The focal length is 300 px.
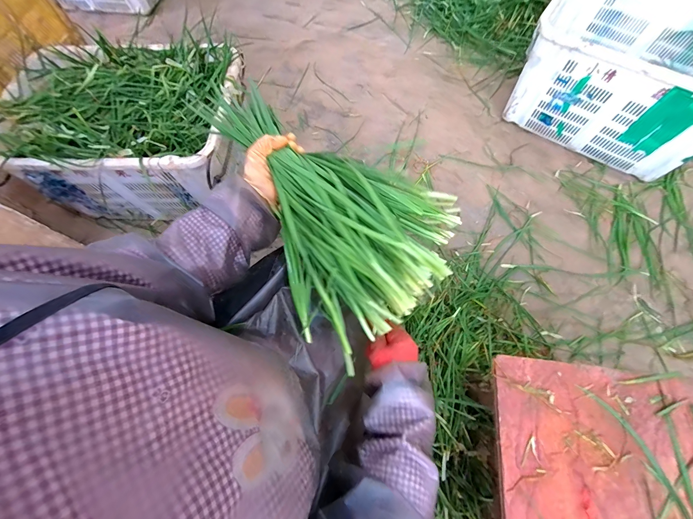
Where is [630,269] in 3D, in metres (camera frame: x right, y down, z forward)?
(0.975, 0.034, 1.021)

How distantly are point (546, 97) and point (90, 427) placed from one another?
4.782 feet

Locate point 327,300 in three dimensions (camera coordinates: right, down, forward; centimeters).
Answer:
(-2.7, 5.8, 41.9)

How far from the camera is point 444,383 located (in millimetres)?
669

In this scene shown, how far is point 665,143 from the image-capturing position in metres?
1.003

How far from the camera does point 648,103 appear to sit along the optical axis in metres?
0.949

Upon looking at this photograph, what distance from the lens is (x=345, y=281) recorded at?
40.5 cm

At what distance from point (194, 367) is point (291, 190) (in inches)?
10.56

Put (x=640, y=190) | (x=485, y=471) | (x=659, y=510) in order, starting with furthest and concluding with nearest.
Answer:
(x=640, y=190), (x=485, y=471), (x=659, y=510)

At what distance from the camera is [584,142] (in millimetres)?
1143

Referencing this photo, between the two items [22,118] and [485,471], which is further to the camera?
[22,118]

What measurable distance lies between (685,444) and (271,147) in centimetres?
80.3

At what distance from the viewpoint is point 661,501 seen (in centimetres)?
44.3

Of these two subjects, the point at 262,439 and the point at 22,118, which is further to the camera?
the point at 22,118

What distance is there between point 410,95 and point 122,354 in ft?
4.872

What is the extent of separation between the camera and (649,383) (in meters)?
0.503

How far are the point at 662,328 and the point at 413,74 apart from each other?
1.387m

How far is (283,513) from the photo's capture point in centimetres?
23.9

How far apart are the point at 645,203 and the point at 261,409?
5.018ft

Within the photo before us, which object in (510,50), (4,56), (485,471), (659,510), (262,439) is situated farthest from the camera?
(510,50)

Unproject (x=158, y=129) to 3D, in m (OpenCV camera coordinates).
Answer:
(-0.505, -0.349, 0.796)

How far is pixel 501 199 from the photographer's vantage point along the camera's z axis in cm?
113.2

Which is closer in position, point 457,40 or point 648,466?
point 648,466
